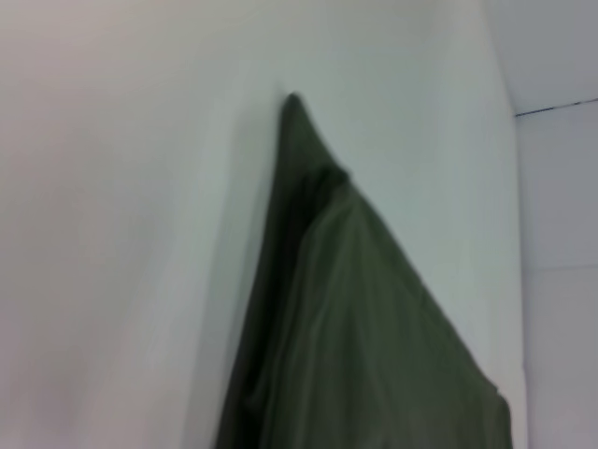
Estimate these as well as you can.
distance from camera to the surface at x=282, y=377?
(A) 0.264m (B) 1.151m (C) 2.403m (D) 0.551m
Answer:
(A) 0.264m
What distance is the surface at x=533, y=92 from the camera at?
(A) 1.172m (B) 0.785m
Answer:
(A) 1.172m
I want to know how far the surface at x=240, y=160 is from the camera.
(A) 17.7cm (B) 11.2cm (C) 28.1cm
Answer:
(C) 28.1cm
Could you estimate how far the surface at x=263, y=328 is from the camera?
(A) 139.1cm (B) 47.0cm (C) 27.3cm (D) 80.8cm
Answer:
(C) 27.3cm
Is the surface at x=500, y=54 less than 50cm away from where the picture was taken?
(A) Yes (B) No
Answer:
(B) No
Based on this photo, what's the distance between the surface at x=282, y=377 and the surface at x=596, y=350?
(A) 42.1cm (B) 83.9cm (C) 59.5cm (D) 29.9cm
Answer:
(B) 83.9cm
